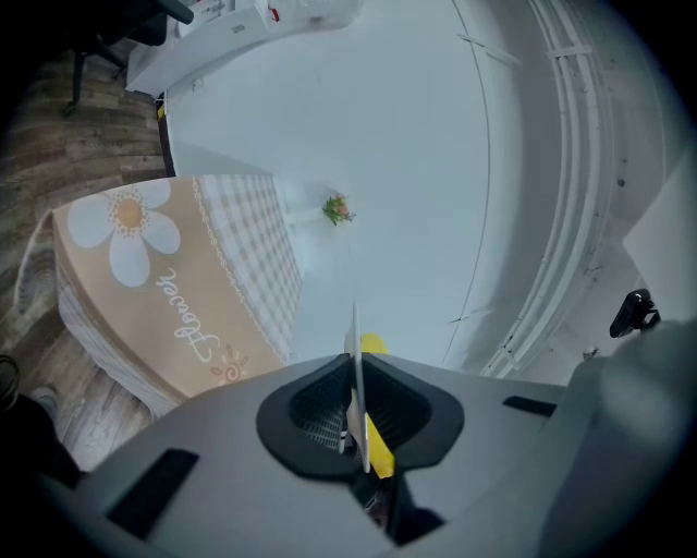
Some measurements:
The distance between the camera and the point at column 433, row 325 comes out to 1291 mm.
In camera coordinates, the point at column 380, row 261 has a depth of 969 mm.
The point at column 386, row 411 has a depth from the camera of 74 mm.
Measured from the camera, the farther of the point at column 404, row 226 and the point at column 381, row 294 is the point at column 381, row 294.
